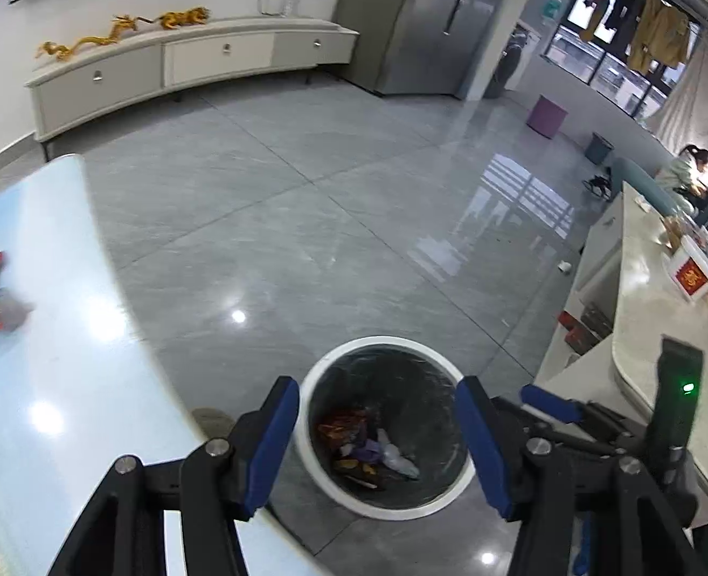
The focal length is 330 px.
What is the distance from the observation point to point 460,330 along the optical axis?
33.55 inches

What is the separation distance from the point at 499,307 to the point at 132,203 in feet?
3.95

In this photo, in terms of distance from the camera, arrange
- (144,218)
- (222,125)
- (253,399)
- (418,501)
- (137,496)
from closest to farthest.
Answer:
(137,496) → (418,501) → (253,399) → (144,218) → (222,125)

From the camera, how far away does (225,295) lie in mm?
749

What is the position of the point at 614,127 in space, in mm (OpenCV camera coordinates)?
(2833, -1827, 2488)

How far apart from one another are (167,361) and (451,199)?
1.13m

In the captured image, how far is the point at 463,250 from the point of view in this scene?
3.490 ft

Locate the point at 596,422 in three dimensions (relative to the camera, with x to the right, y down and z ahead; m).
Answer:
(0.194, 0.108, 0.199)

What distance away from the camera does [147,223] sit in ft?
2.71

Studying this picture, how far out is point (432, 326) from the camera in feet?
2.75

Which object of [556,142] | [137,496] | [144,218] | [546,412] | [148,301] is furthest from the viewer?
[556,142]

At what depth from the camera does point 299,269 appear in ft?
2.79

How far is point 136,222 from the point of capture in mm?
819

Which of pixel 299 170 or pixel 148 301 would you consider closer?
pixel 148 301

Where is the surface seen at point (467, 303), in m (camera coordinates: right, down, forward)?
(0.329, 0.044, 0.921)

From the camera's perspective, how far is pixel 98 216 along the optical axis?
79.8 cm

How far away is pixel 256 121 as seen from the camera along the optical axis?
131.0 centimetres

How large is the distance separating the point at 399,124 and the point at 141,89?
132.6 centimetres

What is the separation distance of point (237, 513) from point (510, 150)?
2298 mm

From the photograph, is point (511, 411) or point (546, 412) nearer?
point (511, 411)

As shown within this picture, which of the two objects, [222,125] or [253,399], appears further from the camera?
[222,125]

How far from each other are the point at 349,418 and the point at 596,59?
416.9 centimetres

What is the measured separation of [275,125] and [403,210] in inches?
28.00
